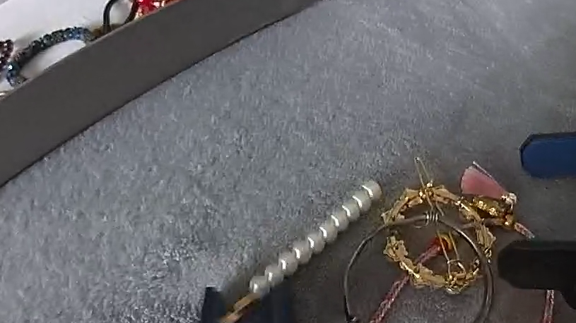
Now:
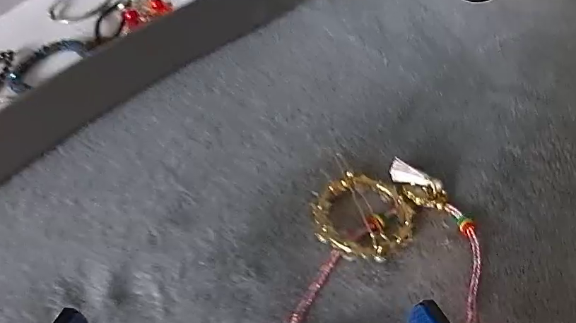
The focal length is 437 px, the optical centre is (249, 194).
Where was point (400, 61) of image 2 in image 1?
[446, 58]
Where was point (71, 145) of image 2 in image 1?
[74, 147]
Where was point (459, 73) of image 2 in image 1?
[508, 73]
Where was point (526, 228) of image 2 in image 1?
out of view
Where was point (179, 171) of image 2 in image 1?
[203, 180]
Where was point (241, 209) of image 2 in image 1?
[279, 227]
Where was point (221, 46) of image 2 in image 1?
[247, 37]
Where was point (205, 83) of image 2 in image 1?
[230, 77]
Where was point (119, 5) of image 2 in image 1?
out of view
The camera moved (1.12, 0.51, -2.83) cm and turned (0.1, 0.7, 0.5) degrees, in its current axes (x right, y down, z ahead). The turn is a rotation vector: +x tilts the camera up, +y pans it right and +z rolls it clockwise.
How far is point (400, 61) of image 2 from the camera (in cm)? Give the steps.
In image 1: (446, 58)
Lens distortion: too large to triangulate
Depth by eye ≈ 22.4 cm
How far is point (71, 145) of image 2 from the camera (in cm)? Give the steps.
In image 1: (74, 147)
Lens distortion: too large to triangulate
Depth by eye ≈ 19.5 cm
